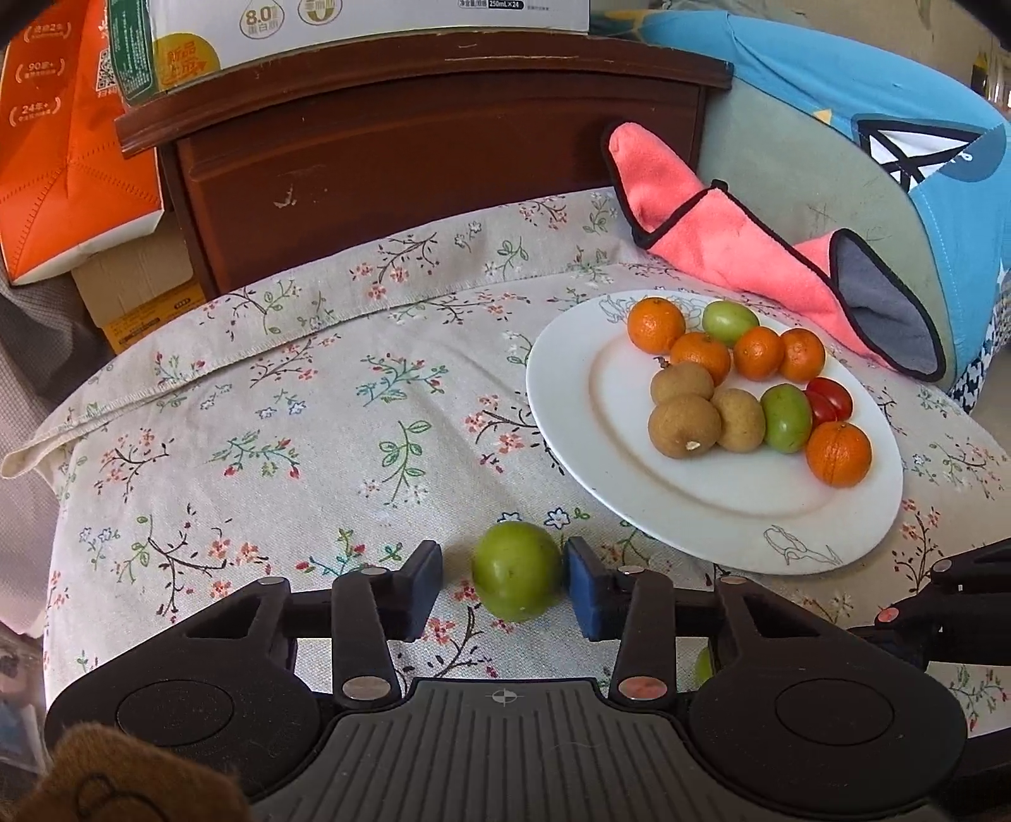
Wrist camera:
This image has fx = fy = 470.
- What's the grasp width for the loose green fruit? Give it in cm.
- Roughly 2.9cm.
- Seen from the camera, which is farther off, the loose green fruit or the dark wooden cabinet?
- Looks like the dark wooden cabinet.
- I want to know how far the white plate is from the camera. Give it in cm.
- It's 17.6cm away.
